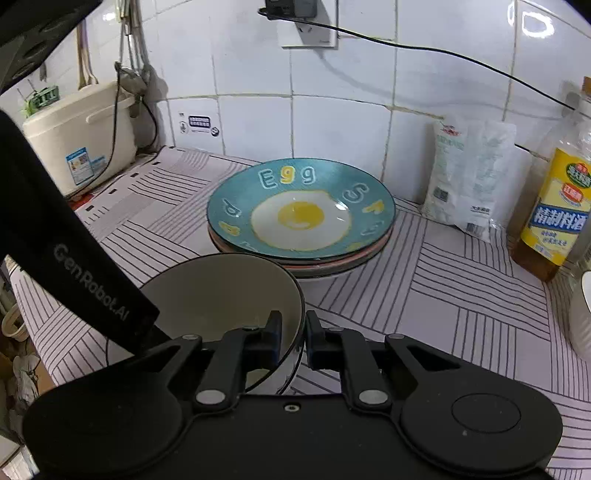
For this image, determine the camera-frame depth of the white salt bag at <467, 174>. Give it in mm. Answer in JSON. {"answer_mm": 255}
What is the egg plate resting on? The egg plate is on top of a stack of other plates.
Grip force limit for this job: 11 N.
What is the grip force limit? The grip force limit is 11 N.
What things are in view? Plates, a bowl, a bottle, a white bag, a cream appliance and a black gripper.
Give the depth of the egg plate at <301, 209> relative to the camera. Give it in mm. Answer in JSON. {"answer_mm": 314}
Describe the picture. A black gripper holds a bowl over a line-patterned surface, with stacked plates, a bottle, a white bag and a cream appliance near a white tiled wall.
